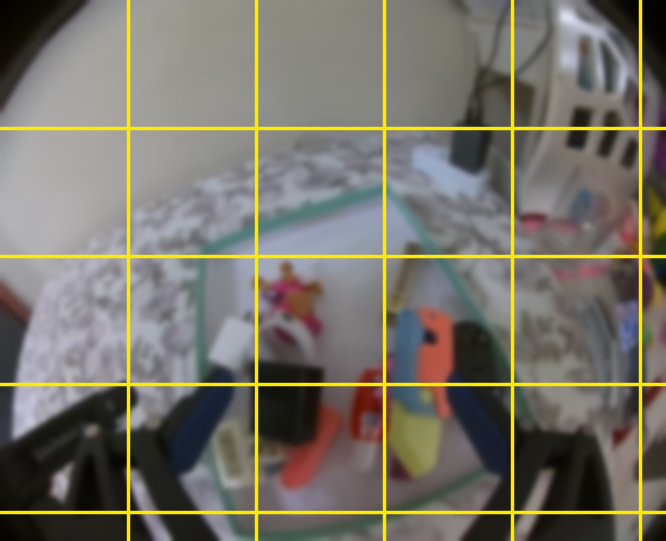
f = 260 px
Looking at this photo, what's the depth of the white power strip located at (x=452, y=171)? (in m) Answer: Approximately 0.293 m
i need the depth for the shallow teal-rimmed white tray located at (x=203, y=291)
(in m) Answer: Approximately 0.239 m
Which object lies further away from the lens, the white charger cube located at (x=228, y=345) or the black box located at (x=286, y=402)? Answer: The white charger cube
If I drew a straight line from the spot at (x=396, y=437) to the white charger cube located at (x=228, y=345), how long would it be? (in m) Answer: Approximately 0.148 m
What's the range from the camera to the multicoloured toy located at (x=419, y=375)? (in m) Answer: Approximately 0.136 m
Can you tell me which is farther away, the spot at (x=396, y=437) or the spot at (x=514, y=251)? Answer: The spot at (x=514, y=251)
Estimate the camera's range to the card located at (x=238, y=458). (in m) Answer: Approximately 0.140 m
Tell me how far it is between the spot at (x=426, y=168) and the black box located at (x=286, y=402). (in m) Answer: Approximately 0.346 m
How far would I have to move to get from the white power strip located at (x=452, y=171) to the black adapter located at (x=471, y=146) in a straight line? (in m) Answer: Approximately 0.050 m
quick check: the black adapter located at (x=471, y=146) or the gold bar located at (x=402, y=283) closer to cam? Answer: The gold bar
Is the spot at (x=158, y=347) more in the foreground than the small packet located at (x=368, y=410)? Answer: No
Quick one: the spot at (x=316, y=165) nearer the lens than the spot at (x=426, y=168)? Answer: No
